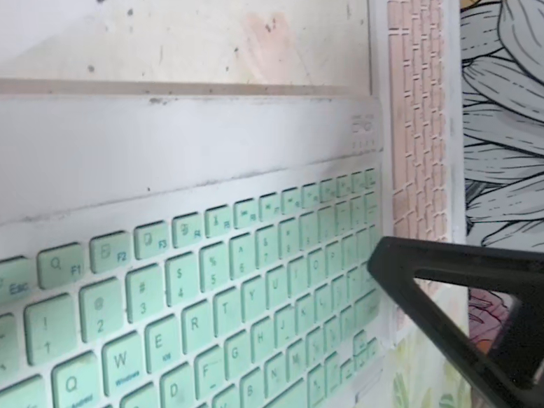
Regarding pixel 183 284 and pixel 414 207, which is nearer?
pixel 183 284

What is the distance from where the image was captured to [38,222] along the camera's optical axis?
0.110 metres

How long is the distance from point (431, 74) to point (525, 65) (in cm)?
18.5

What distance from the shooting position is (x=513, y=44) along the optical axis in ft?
1.678

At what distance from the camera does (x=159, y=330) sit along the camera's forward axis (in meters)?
0.151

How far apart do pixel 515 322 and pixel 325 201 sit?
0.392 feet

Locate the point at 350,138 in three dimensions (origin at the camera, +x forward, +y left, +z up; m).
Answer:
(0.270, -0.036, 0.032)

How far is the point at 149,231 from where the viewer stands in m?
0.145

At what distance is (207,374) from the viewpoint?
0.571 ft

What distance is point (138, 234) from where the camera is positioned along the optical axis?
0.463 feet

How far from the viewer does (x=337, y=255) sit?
26.2 cm

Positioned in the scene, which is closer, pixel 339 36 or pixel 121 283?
pixel 121 283

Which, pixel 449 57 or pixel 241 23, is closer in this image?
pixel 241 23

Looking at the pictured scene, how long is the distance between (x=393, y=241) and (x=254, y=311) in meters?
0.062

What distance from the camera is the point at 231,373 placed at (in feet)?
0.614

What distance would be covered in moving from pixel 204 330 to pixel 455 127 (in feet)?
1.011

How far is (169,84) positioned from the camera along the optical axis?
15.0 cm

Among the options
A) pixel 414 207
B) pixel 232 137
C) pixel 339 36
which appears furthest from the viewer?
pixel 414 207

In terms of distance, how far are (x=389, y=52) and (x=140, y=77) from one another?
20.2cm

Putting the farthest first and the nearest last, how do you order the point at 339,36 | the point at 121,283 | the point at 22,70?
the point at 339,36
the point at 121,283
the point at 22,70

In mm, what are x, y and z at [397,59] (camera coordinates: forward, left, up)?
(318, -68, 81)

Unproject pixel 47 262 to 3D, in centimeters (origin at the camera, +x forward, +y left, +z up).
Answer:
(11.3, 5.8, -1.5)

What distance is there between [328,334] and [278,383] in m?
0.048
